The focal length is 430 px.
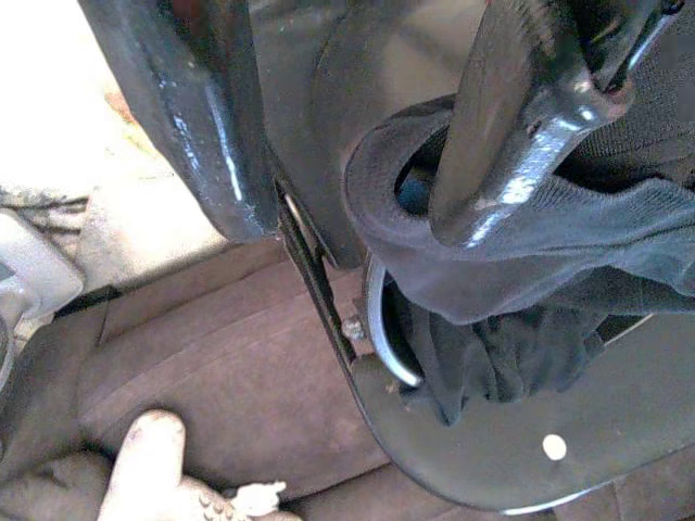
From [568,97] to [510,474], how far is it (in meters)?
0.42

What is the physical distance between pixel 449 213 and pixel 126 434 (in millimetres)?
729

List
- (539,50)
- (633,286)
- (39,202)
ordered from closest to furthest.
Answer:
(539,50) → (633,286) → (39,202)

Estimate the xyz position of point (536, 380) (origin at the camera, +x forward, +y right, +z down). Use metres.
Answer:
(0.348, 0.152, 0.090)

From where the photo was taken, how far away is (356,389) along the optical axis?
0.43m

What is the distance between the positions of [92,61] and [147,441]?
61.6 cm

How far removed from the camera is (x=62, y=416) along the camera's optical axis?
2.304 ft

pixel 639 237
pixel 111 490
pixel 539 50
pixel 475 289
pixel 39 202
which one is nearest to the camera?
pixel 539 50

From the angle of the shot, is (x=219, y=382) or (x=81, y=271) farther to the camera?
(x=81, y=271)

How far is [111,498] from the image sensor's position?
24.53 inches

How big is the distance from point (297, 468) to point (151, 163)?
654mm

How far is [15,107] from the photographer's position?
730 millimetres

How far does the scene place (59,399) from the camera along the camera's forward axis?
0.72 metres

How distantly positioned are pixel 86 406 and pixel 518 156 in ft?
2.62

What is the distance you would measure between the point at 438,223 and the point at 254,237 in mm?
44

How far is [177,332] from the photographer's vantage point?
73.2 cm

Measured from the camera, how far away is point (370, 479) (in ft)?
3.13

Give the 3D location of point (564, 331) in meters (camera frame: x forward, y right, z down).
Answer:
(0.336, 0.168, 0.049)

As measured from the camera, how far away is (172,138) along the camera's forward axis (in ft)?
0.20

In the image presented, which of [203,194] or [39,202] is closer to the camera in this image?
[203,194]

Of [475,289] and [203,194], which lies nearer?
[203,194]

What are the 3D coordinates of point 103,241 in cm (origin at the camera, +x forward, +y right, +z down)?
(91.0, -51.2, -5.6)

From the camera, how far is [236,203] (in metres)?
0.08
